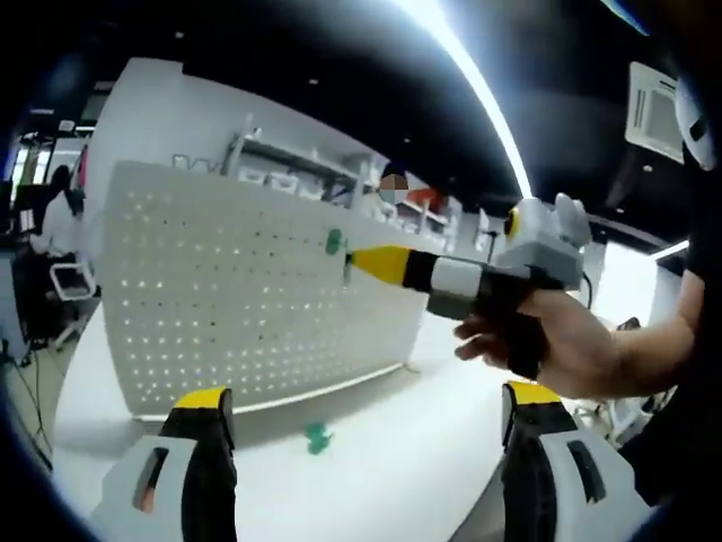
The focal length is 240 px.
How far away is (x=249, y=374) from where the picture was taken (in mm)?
336

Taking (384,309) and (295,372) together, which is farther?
(384,309)

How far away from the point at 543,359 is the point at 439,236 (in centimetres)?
475.7

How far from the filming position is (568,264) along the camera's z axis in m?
0.133

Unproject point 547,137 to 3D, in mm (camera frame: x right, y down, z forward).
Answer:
(2308, -1763, 1974)

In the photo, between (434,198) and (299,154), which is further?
(434,198)

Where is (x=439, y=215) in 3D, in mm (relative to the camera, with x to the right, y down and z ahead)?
(1509, -1252, 4608)

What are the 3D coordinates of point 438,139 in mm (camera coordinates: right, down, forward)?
(1088, -2040, 3035)

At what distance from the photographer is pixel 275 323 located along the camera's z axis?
1.154ft

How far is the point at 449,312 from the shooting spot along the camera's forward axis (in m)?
0.161

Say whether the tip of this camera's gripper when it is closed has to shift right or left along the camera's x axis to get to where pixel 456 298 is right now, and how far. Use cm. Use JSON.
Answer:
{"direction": "right", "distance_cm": 6.2}

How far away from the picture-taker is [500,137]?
6.635 feet

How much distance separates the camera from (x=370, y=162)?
290.2cm

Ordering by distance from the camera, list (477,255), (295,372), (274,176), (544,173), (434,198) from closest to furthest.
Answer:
(295,372)
(274,176)
(544,173)
(434,198)
(477,255)

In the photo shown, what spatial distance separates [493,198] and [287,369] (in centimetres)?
545.2

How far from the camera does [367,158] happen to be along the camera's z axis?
298.4cm

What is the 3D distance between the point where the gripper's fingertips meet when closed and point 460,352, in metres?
0.083

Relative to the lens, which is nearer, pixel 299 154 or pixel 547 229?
pixel 547 229

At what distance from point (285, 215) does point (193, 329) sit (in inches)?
8.11

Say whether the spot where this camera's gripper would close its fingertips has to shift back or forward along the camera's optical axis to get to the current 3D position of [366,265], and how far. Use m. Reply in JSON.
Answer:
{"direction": "forward", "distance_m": 0.053}

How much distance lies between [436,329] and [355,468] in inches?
35.42

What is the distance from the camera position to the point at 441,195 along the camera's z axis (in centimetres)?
468.2

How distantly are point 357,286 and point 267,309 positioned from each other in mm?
179

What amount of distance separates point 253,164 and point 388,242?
250.9 centimetres

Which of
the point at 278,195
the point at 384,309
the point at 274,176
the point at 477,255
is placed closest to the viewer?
the point at 278,195

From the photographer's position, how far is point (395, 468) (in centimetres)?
29.8

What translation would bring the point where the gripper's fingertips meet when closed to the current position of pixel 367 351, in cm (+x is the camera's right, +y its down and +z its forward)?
(0.7, 12.3, 41.4)
